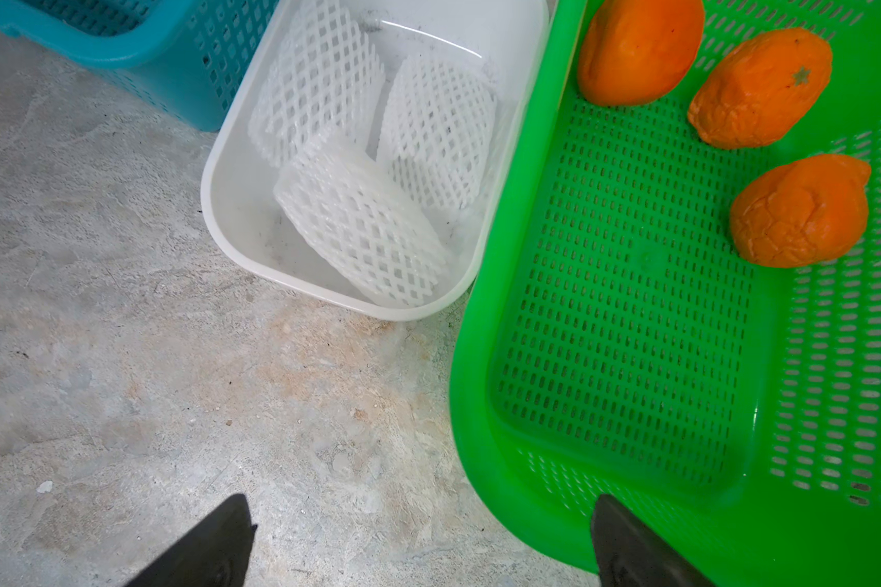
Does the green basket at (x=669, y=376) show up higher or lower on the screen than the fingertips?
higher
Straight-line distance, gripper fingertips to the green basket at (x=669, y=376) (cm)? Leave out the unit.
24.3
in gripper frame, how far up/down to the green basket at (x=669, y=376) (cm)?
down by 6.4
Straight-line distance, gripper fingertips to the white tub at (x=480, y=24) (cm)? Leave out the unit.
31.3
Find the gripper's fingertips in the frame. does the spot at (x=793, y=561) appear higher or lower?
lower
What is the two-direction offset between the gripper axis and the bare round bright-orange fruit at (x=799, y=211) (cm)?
right by 24.2, up by 4.3
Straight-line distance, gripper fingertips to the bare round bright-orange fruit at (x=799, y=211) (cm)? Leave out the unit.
29.5
